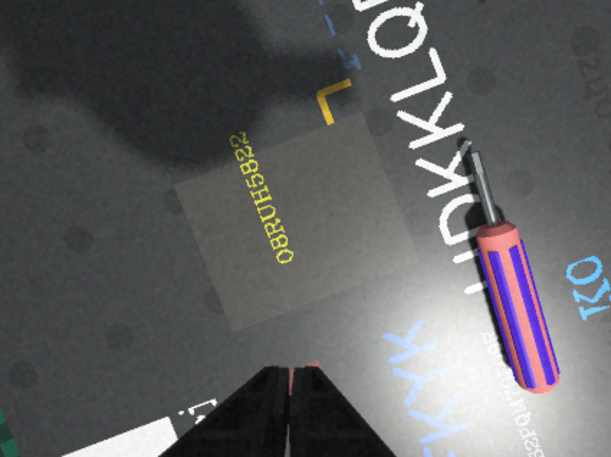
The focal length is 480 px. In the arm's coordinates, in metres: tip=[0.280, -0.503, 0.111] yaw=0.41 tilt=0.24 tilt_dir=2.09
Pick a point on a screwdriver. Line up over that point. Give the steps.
Screwdriver: at (513, 293)
Where the gripper would land: (320, 264)
Gap right in the image ≈ 0.087 m
Gap up in the image ≈ -0.007 m
Image right, in the arm's axes = (cos(yaw), sin(yaw)) = (cos(0.41), sin(0.41)) = (0.917, 0.399)
Image up, in the arm's axes = (-sin(yaw), cos(yaw)) = (-0.399, 0.917)
Move = gap right * image right + gap up * image up = 0.087 * (0.917, 0.399) + (-0.007) * (-0.399, 0.917) = (0.083, 0.028) m
Target = tip + move = (0.280, -0.503) + (0.083, 0.028) = (0.363, -0.475) m
Length of the move = sqrt(0.083^2 + 0.028^2) = 0.088 m
Already lined up (within 0.02 m)? 0.088 >= 0.02, so no
